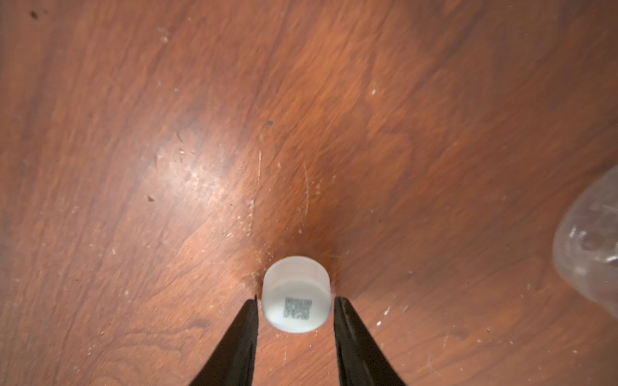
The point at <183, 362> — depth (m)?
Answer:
Somewhere near 0.122 meters.
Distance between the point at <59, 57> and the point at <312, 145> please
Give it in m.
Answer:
It's about 0.084 meters.
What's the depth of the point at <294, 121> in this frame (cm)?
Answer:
7.6 centimeters or so.
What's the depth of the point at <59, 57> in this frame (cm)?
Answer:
I'd say 6.7 centimeters.
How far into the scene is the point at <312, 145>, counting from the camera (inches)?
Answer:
Depth: 3.1 inches.
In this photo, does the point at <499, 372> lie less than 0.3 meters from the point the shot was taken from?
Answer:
Yes
